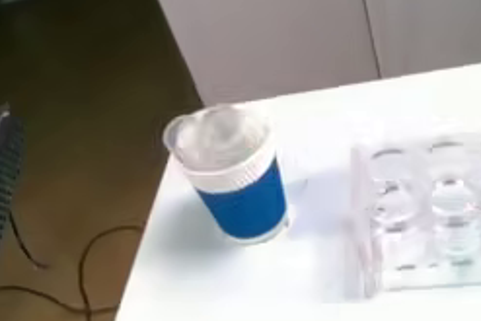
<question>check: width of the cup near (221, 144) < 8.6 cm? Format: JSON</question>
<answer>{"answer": true}</answer>
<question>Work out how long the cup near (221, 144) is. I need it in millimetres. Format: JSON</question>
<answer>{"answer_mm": 115}</answer>
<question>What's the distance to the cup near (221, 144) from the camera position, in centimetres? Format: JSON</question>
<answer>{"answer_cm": 49.2}</answer>
